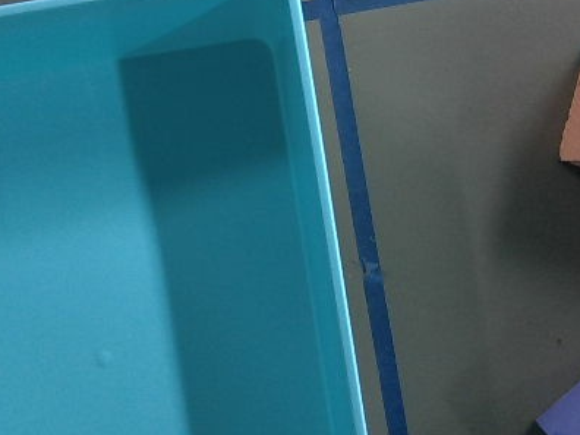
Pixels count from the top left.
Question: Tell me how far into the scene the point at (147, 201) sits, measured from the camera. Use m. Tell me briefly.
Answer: 0.340 meters or so.

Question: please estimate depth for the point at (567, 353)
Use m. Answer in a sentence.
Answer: I'd say 0.355 meters.

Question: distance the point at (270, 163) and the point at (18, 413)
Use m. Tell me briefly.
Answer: Just about 0.181 meters.

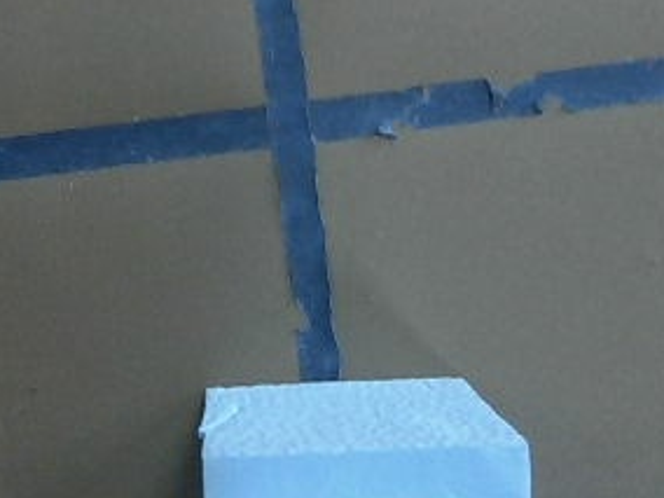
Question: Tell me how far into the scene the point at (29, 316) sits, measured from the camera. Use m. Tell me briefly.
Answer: 0.245 meters or so.

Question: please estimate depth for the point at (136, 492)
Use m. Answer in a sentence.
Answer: I'd say 0.251 meters.

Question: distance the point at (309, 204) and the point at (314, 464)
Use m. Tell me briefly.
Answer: Just about 0.073 meters.

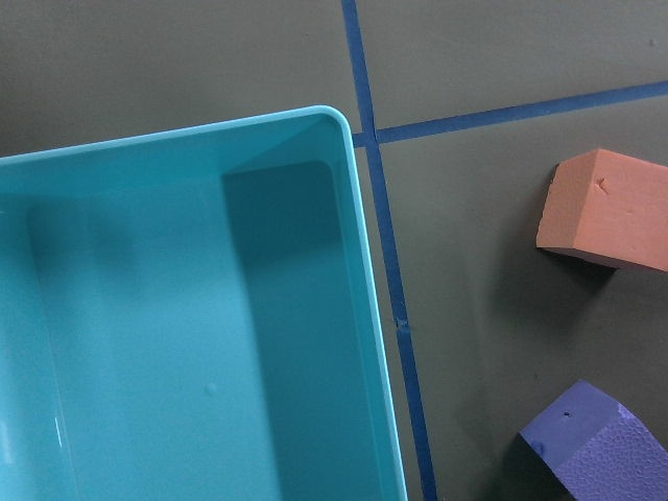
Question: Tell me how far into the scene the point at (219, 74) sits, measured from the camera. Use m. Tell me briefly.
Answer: 0.338 meters or so.

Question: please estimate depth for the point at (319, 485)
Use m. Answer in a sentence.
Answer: I'd say 0.346 meters.

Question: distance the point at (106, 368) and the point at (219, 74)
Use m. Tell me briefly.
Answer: Just about 0.221 meters.

